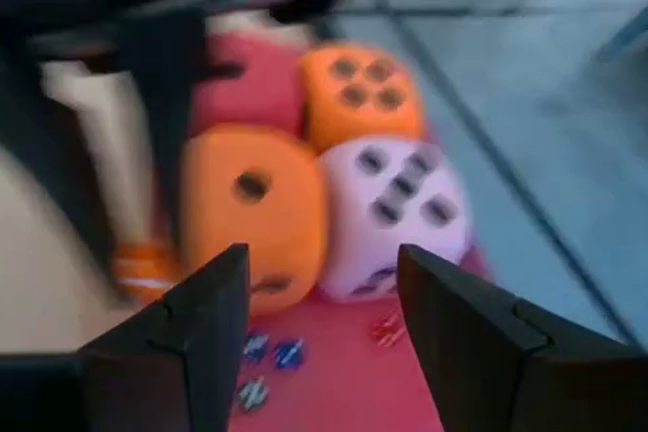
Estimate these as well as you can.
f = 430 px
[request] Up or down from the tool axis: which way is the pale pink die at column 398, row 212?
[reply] The gripper should go down.
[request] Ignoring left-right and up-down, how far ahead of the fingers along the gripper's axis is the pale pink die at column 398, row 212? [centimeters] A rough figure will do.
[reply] Approximately 12 cm.
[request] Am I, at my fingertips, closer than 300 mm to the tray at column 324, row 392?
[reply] Yes
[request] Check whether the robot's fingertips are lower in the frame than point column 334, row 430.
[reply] No.
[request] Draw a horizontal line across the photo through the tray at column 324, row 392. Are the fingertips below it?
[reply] No.
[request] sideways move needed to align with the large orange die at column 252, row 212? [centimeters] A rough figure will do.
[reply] Approximately 3 cm to the left.
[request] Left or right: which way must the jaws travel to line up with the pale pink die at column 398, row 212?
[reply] The pale pink die at column 398, row 212? right.
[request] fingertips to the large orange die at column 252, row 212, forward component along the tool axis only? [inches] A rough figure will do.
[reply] Approximately 4 in.
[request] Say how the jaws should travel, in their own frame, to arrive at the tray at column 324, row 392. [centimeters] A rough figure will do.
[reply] You'd move 1 cm to the right, 14 cm down and 10 cm forward.
